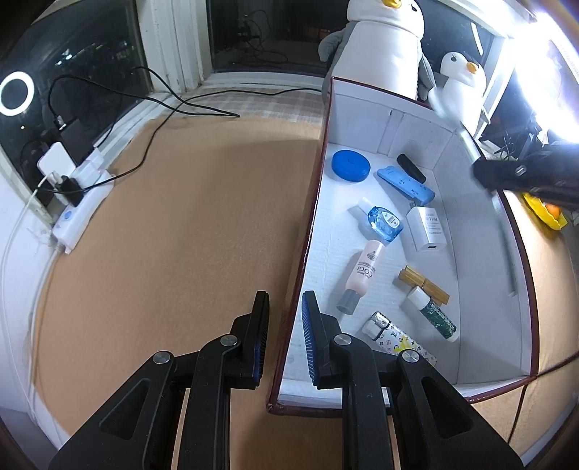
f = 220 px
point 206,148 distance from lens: 28.5 cm.
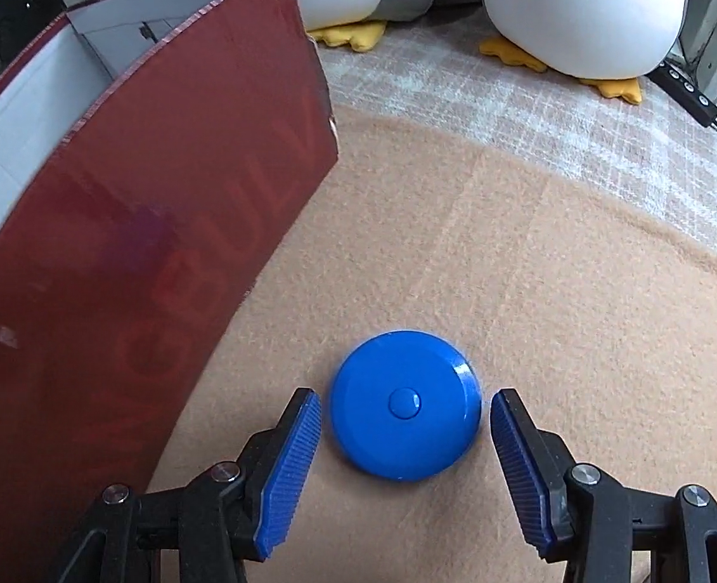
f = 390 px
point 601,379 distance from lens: 12.3 cm.
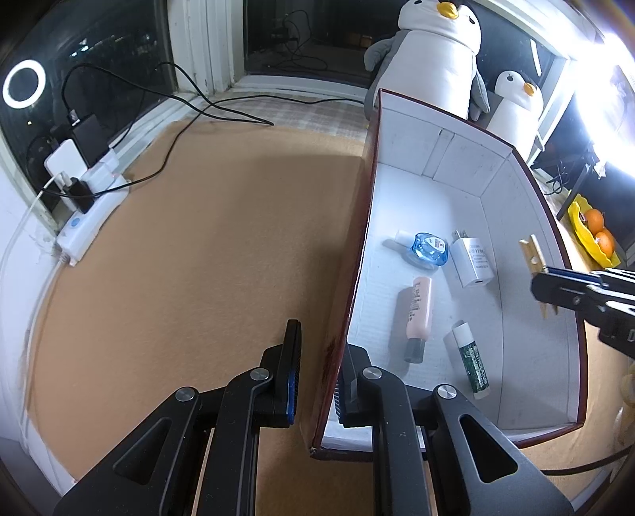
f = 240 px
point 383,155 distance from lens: 28.6 cm.
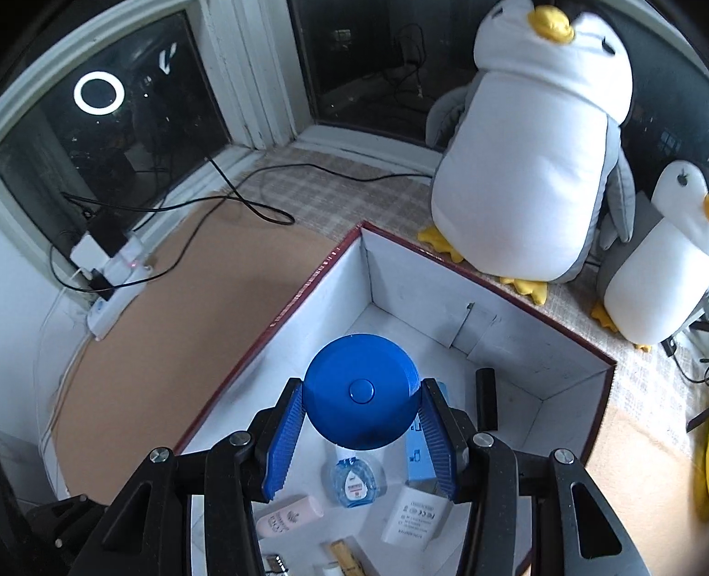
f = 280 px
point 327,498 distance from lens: 17.4 cm.
